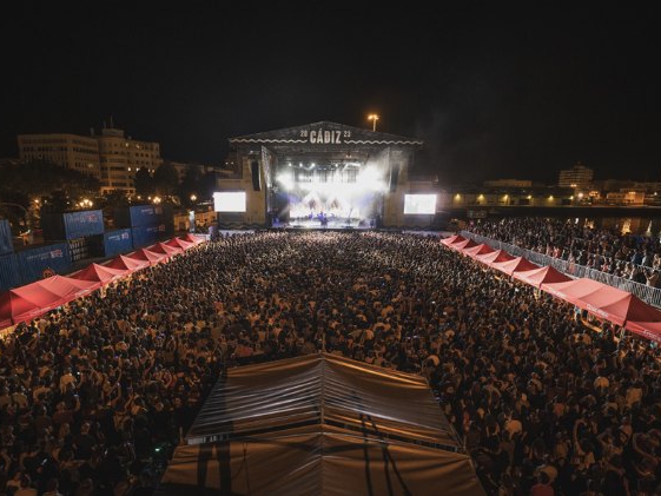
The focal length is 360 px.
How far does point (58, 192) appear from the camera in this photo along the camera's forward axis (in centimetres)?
3451

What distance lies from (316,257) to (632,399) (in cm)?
1265

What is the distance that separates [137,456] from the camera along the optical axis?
16.9ft

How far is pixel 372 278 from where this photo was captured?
545 inches

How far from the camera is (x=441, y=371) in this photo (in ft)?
23.3

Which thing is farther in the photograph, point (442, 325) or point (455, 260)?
point (455, 260)

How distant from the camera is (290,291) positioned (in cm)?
1216

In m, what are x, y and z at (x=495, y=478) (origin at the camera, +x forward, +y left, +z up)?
(4.83, -2.20, -3.08)

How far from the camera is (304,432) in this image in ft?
11.6

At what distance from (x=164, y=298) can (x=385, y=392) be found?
8.83 meters

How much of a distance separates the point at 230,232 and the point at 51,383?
84.3 ft

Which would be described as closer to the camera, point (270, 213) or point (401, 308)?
point (401, 308)

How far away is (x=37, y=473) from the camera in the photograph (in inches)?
184

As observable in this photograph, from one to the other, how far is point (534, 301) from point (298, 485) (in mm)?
11277

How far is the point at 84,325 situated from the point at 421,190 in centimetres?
3132

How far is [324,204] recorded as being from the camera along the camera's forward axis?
130 ft

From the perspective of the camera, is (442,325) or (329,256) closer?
(442,325)

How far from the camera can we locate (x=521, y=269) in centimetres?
1383

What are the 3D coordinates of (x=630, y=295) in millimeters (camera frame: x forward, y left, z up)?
(9084, -7497, -1175)

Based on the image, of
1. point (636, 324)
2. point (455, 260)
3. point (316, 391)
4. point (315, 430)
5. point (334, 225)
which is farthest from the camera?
point (334, 225)

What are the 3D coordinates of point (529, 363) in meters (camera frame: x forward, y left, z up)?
(7.40, -4.06, -2.36)

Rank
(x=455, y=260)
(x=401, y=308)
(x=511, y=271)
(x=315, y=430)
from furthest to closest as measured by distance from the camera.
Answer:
(x=455, y=260) → (x=511, y=271) → (x=401, y=308) → (x=315, y=430)

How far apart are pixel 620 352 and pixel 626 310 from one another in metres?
1.09
